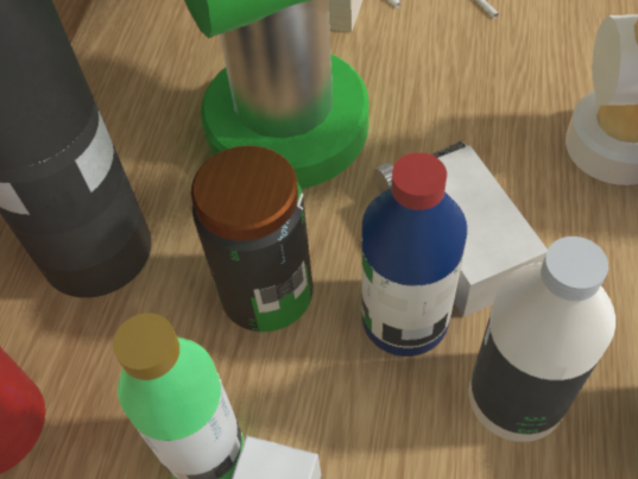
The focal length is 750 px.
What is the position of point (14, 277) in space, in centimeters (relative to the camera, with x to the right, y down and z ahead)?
(-23.7, 3.0, 58.6)

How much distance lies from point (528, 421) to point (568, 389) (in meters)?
0.049

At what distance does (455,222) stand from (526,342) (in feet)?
0.268

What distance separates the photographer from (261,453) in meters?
0.453

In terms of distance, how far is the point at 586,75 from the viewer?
0.675 m

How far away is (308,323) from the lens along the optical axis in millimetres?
551

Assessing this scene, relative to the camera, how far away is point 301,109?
0.583 meters

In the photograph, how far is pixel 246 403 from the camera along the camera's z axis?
0.519 metres

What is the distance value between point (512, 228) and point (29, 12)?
1.107 feet

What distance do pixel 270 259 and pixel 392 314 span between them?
0.088 metres

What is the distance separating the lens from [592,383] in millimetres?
515

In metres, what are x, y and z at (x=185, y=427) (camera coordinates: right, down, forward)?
(-0.070, 0.099, 0.395)

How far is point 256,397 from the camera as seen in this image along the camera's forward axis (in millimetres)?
522

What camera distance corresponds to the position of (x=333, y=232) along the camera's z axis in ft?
1.951
